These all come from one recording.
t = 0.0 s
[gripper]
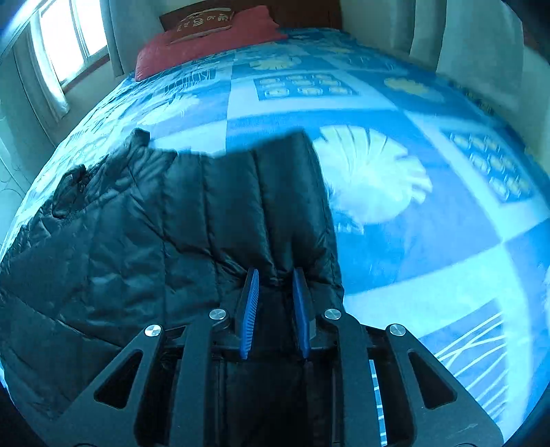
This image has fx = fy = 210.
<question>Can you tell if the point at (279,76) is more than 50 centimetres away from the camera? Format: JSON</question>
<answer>{"result": false}</answer>
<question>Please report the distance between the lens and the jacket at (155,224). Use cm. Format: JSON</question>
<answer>{"result_cm": 14}</answer>
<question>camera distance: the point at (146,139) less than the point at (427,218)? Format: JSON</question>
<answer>{"result": false}</answer>
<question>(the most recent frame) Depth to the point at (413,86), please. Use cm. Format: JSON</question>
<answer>{"result_cm": 30}</answer>
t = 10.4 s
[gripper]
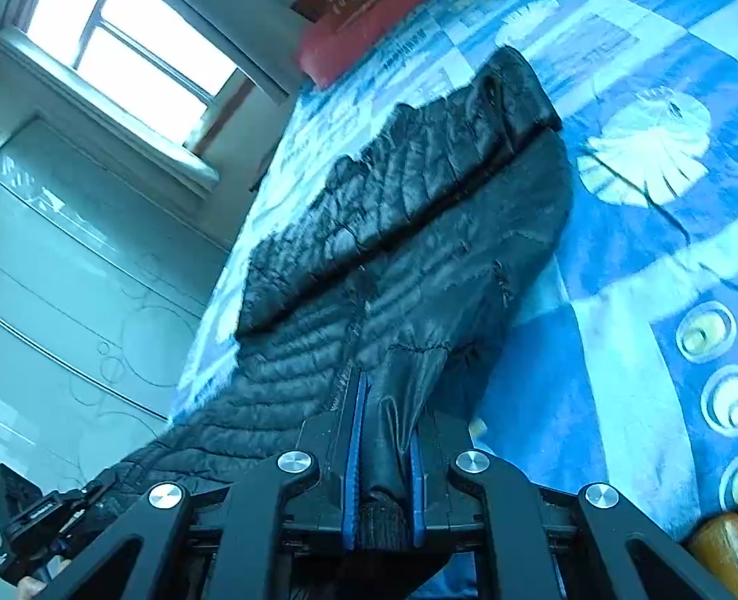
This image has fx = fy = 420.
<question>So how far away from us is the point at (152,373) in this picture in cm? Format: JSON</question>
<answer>{"result_cm": 218}</answer>
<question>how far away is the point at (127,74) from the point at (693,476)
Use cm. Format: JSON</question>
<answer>{"result_cm": 294}</answer>
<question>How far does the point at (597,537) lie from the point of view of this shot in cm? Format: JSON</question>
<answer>{"result_cm": 5}</answer>
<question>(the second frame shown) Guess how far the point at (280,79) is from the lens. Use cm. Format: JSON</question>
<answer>{"result_cm": 187}</answer>
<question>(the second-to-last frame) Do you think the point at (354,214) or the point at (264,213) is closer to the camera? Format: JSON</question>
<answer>{"result": "point at (264,213)"}</answer>
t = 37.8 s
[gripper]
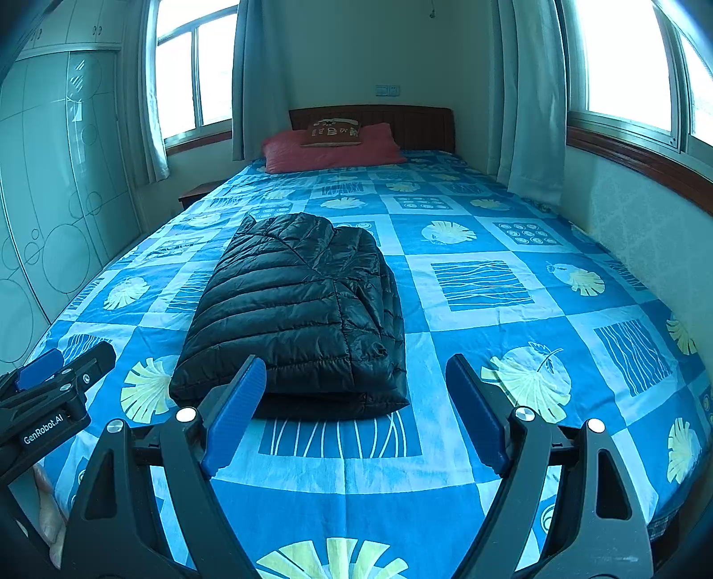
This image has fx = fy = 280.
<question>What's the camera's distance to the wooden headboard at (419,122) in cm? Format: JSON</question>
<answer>{"result_cm": 160}</answer>
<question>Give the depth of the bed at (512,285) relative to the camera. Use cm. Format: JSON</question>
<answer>{"result_cm": 44}</answer>
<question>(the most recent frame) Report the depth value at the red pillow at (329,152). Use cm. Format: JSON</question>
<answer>{"result_cm": 139}</answer>
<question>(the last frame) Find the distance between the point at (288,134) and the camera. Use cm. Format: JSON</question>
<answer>{"result_cm": 150}</answer>
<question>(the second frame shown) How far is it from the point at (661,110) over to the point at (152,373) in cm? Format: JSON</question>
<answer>{"result_cm": 251}</answer>
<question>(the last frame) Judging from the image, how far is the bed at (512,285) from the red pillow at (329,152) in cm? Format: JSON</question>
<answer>{"result_cm": 128}</answer>
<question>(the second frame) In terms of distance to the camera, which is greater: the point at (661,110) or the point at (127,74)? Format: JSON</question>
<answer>{"result": "point at (127,74)"}</answer>
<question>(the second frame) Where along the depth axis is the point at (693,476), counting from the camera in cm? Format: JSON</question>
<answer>{"result_cm": 15}</answer>
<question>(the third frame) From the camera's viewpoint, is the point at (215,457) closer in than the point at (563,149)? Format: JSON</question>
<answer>{"result": true}</answer>
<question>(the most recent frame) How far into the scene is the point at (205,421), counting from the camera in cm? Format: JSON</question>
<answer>{"result_cm": 7}</answer>
